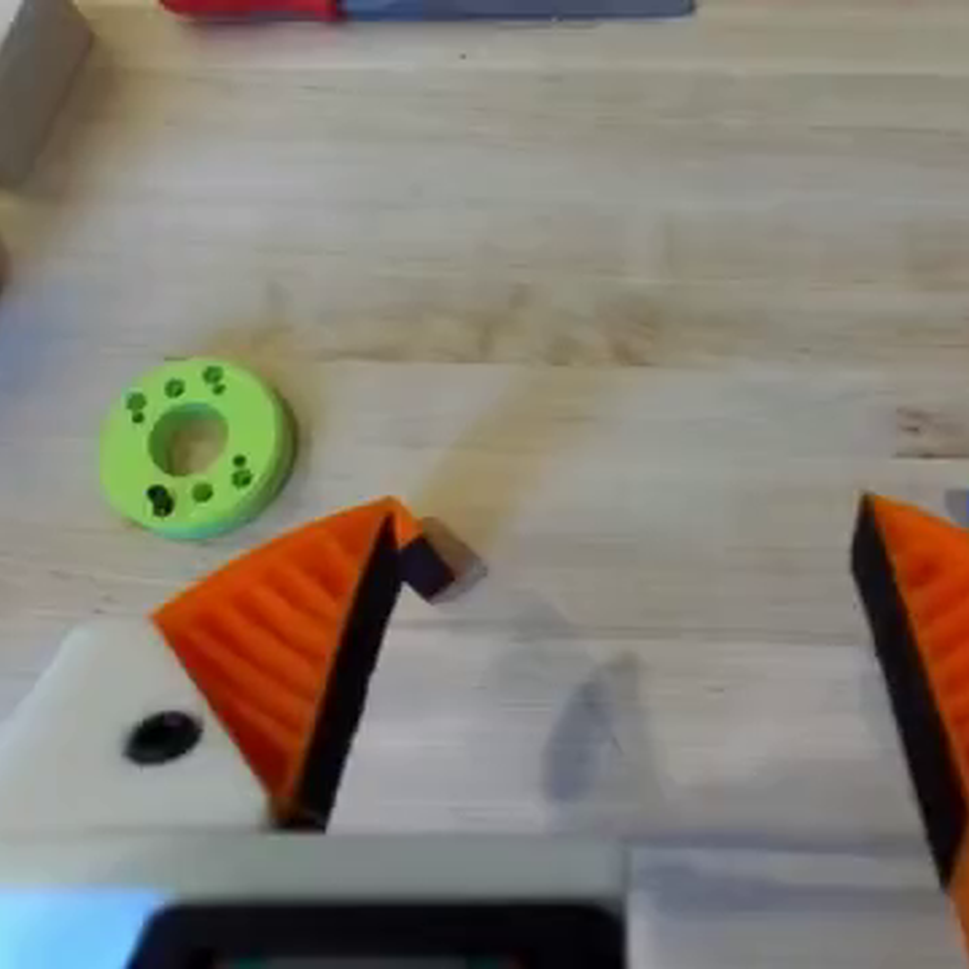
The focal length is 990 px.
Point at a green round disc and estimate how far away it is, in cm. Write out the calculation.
Pixel: (203, 391)
Opposite edges: (100, 448), (294, 448)
Size in the image = 294 - 100 = 194 px
True size ≈ 9.2 cm
Depth = focal length * true size / size in the image = 990 * 9.2 / 194 = 46.9 cm
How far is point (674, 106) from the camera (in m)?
0.551
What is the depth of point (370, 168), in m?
0.543
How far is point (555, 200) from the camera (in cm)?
53.3
